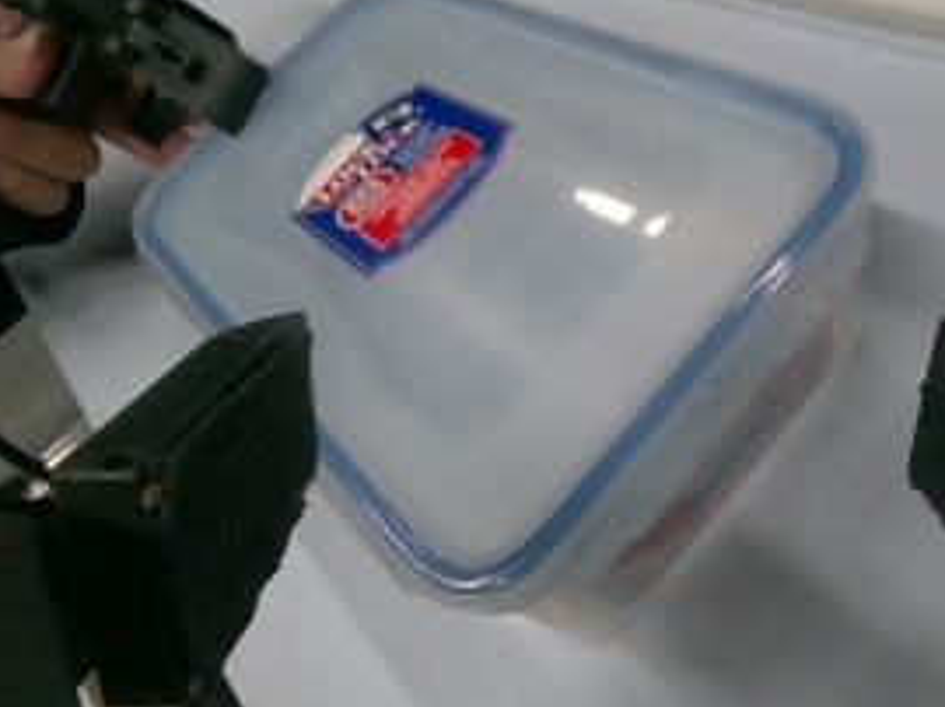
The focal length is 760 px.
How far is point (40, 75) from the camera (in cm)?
26.5
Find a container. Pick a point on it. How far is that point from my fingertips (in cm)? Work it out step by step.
Where the fingertips would meet: pixel (597, 365), depth ~ 11.2 cm
Container: pixel (547, 211), depth ~ 16.6 cm
Ahead = object depth - fingertip depth = 16.6 - 11.2 = 5.4 cm
Right of the fingertips ~ -0.7 cm
Down from the fingertips ~ -3.0 cm
Straight-line distance = sqrt(ahead**2 + right**2 + down**2) = sqrt(5.4**2 + (-0.7)**2 + (-3.0)**2) = 6.2 cm
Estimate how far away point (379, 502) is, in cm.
14.4
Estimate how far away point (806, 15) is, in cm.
26.1
